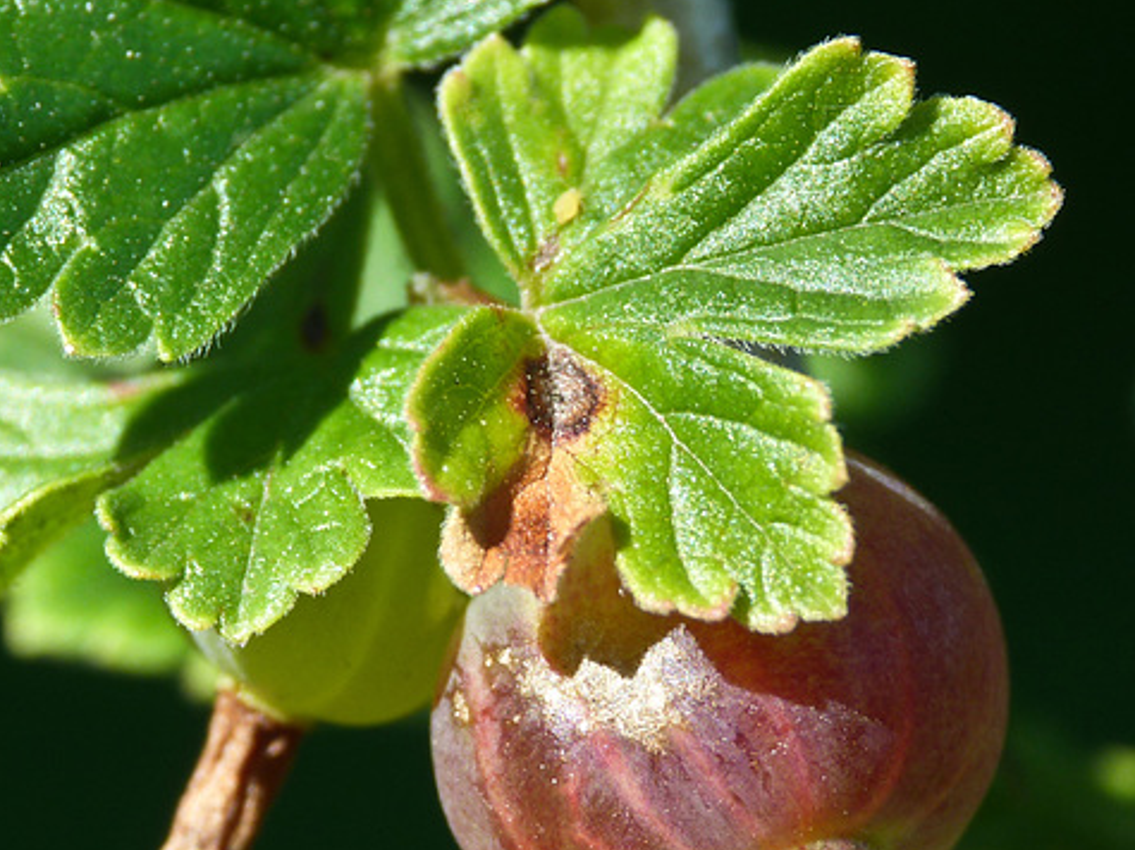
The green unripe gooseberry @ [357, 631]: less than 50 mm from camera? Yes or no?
No

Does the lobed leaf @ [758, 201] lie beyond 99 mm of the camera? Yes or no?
No

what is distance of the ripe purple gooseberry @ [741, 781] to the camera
60 mm

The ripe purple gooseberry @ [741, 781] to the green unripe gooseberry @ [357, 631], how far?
12 mm

